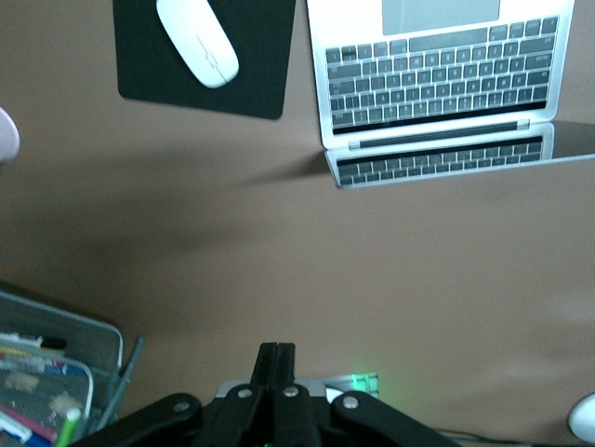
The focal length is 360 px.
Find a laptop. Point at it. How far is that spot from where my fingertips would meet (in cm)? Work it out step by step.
Where the fingertips would meet: at (277, 364), depth: about 16.4 cm
Laptop: at (434, 88), depth: about 44.5 cm
Ahead = object depth - fingertip depth = 44.5 - 16.4 = 28.1 cm
Right of the fingertips: about 17.7 cm
Down from the fingertips: about -23.6 cm
Total distance = sqrt(ahead^2 + right^2 + down^2) = sqrt(28.1^2 + 17.7^2 + (-23.6)^2) = 40.7 cm
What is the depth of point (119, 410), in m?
0.678
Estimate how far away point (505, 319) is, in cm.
60.0
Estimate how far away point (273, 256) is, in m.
0.546
